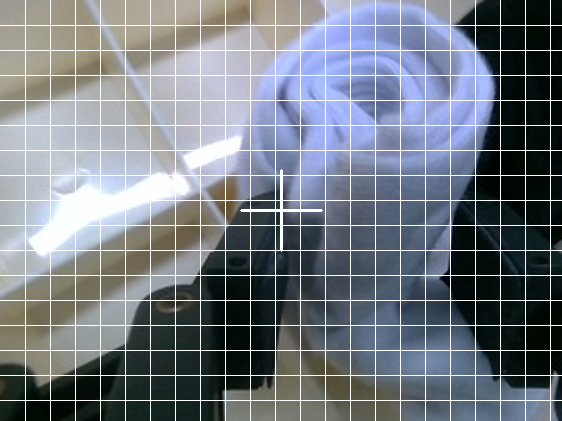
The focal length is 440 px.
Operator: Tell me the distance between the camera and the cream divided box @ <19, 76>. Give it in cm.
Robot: 14 centimetres
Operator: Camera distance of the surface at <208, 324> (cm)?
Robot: 6 centimetres
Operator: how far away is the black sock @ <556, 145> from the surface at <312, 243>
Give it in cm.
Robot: 7 centimetres
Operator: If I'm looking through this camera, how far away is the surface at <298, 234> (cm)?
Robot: 9 centimetres
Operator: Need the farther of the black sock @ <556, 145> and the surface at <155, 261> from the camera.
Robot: the surface at <155, 261>
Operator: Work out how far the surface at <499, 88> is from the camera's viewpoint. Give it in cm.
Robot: 11 centimetres
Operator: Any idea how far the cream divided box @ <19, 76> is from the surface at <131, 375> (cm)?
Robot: 12 centimetres
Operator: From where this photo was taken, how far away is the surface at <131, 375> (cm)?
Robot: 5 centimetres
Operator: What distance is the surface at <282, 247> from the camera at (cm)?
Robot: 9 centimetres
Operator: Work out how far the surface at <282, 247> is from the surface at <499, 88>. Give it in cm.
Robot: 8 centimetres
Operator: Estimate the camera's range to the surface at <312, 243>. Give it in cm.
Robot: 9 centimetres
